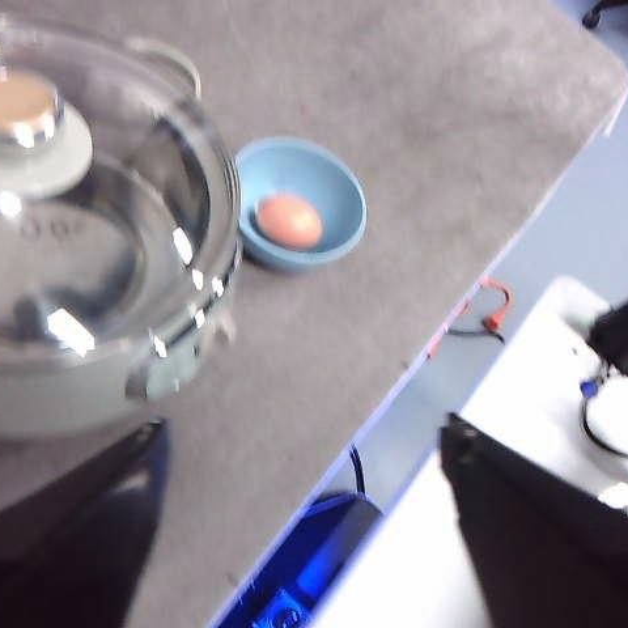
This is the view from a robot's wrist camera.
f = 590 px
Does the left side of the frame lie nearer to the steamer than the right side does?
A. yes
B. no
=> A
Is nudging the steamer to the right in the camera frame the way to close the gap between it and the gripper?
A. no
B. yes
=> B
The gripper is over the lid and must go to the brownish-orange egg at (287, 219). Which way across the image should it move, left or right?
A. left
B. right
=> B
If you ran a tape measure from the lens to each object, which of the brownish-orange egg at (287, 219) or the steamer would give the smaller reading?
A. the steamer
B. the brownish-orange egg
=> A
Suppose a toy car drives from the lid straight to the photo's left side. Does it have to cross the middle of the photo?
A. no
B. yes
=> A
